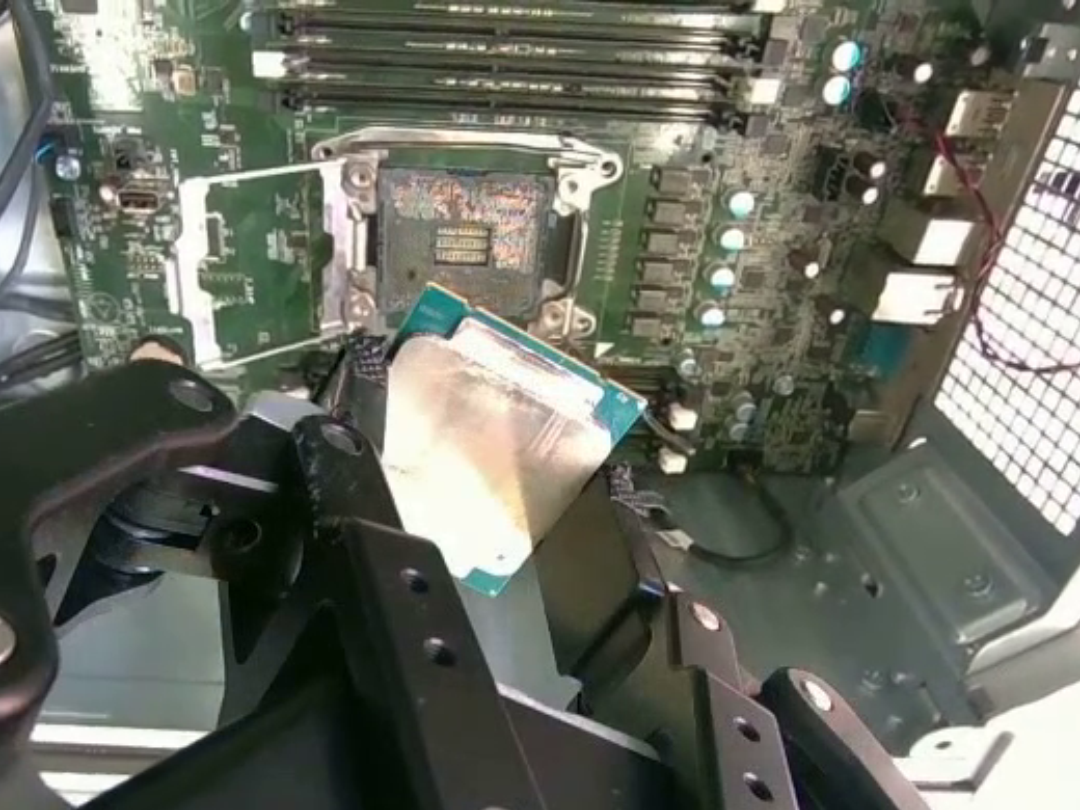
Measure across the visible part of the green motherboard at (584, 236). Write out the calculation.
Actual span ≈ 28.8 cm
Edge pixels: (61, 236), (910, 236)
Span in the image = 910 - 61 = 849 px
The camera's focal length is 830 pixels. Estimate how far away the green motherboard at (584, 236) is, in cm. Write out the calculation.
Depth = focal length * actual span / span in the image = 830 * 28.8 / 849 = 28.2 cm
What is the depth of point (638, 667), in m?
0.113
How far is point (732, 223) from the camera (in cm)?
28.1
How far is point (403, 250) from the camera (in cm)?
28.4
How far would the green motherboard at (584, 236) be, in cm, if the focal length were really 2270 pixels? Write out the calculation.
Depth = focal length * actual span / span in the image = 2270 * 28.8 / 849 = 77.0 cm
